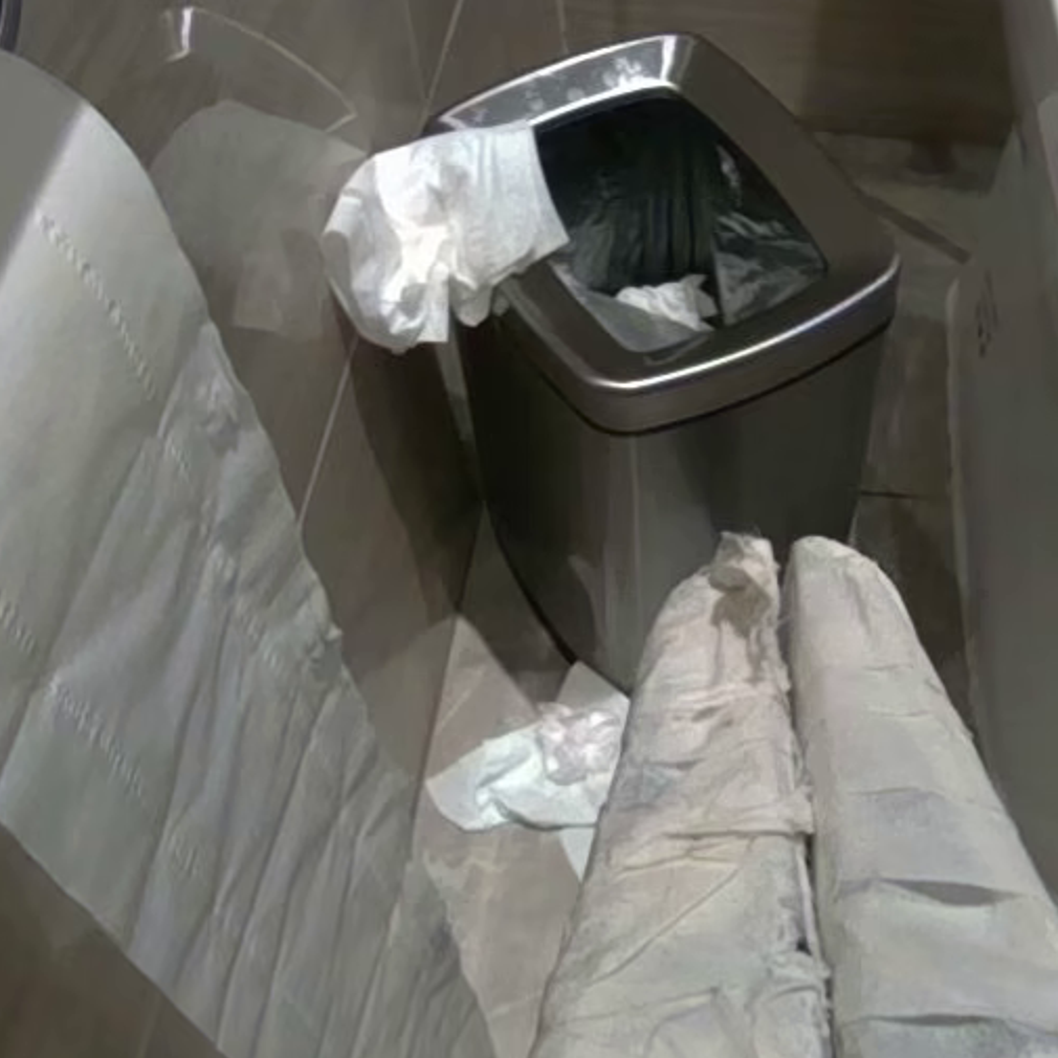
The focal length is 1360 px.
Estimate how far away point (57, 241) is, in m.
0.198
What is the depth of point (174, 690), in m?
0.251
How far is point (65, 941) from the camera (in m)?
0.406
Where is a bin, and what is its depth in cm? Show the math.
Position in the image: (667, 434)
Opposite edges: (465, 393), (892, 316)
Apparent size = √((892 − 465)² + (393 − 316)²) = 434 px
Real size ≈ 20.9 cm
Distance from the camera = focal length × real size / apparent size = 1360 × 20.9 / 434 = 65.5 cm
